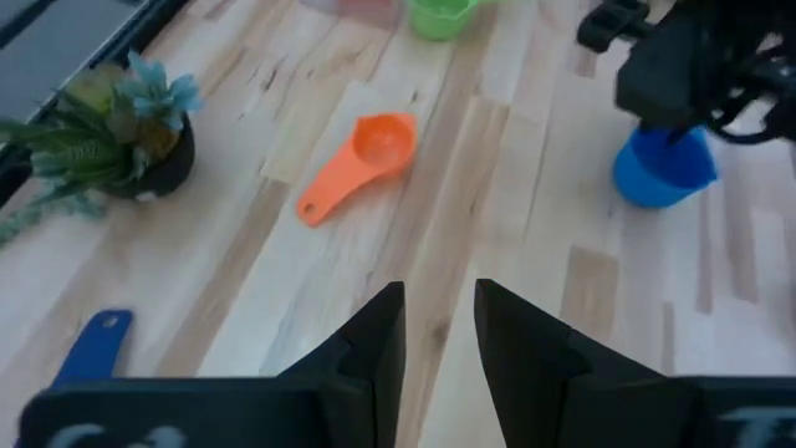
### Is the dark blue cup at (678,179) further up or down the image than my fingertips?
up

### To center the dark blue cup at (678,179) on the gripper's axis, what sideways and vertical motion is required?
26.0 cm to the right; 3.3 cm down

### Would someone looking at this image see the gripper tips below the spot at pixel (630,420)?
no

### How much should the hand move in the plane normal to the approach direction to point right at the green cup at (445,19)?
3.8 cm to the right; 12.3 cm up

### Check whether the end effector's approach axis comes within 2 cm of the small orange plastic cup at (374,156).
no

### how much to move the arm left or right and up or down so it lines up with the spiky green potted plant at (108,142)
21.7 cm to the left; 1.7 cm up

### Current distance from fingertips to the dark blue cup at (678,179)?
39.1 cm

